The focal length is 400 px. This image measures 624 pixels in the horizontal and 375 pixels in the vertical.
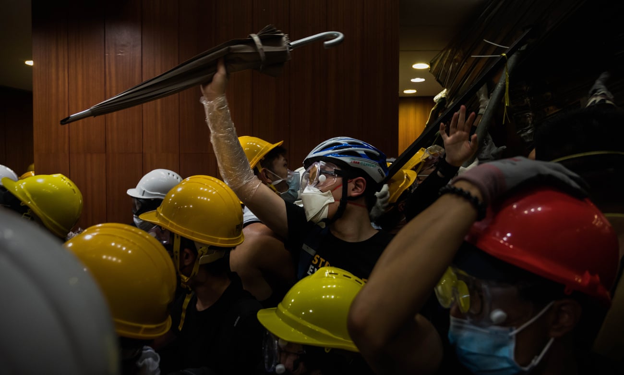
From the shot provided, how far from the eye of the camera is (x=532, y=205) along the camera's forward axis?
91 centimetres

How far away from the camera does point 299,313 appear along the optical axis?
1.48m

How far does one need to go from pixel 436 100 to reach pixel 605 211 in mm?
4515

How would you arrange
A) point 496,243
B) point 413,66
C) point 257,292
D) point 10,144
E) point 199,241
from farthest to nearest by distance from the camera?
point 10,144
point 413,66
point 257,292
point 199,241
point 496,243

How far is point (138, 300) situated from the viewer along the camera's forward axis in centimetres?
132

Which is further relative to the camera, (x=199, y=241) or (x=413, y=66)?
(x=413, y=66)

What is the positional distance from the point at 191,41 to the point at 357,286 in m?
4.37

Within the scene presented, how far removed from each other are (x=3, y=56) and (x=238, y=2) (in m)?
5.39

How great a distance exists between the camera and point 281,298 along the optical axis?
242 centimetres

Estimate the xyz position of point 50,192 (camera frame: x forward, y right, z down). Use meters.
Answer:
(2.97, -1.92, 0.04)

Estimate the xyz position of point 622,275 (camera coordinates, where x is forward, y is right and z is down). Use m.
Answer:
(1.12, 0.86, 0.24)

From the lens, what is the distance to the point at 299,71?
5.03 meters

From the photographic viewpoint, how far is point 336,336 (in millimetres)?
1444

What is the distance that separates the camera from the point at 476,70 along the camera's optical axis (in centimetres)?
426

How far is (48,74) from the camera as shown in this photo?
5.05m

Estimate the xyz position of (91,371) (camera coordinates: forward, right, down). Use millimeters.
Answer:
(540, -294, 245)

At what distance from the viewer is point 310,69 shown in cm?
504

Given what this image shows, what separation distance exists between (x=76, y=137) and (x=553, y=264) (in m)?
5.46

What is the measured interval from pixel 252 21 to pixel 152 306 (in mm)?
4358

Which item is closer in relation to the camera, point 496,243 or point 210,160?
point 496,243

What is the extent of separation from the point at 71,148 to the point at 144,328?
4.53 meters

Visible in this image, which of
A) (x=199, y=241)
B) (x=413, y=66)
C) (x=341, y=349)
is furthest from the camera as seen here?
(x=413, y=66)

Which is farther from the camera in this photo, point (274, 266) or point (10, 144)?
point (10, 144)
